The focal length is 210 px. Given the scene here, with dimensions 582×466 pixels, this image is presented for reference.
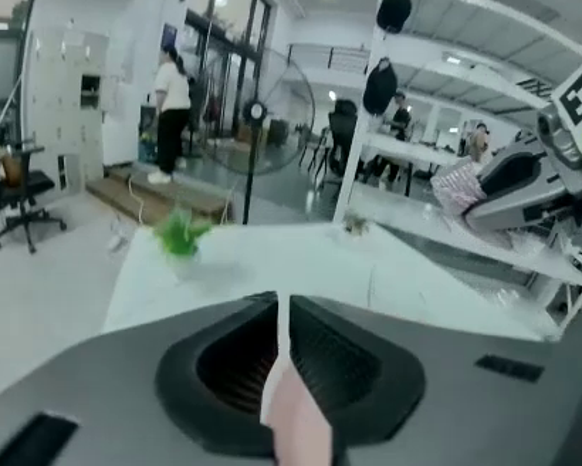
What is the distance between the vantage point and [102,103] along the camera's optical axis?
5.417 feet

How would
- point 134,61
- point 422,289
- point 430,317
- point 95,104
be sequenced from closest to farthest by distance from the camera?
1. point 430,317
2. point 422,289
3. point 95,104
4. point 134,61

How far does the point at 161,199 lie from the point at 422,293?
221.1 cm

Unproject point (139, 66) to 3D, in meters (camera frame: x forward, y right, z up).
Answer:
(1.983, -2.108, 2.224)

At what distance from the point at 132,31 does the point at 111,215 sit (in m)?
2.48

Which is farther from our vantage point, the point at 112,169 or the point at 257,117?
the point at 112,169

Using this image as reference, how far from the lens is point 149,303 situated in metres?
0.28

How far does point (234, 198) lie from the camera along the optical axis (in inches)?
82.03

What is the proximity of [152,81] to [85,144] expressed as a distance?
1.41 m

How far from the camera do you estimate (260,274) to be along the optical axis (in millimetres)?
391

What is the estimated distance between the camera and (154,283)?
0.31m

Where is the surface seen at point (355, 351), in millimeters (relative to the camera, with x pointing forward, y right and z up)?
(72, 23, -42)

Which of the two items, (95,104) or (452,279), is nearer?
(452,279)

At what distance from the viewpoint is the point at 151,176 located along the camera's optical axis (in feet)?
6.98

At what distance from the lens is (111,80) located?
5.249 ft

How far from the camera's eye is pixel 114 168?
2165 mm

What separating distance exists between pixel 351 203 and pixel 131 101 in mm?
2865

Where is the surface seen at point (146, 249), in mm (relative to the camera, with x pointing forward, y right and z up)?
(372, -279, -40)

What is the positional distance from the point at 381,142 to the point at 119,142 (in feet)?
9.58

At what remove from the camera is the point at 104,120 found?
1.76 metres

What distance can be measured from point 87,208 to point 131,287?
2.31 meters

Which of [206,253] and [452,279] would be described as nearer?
[206,253]

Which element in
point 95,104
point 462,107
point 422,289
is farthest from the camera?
point 95,104
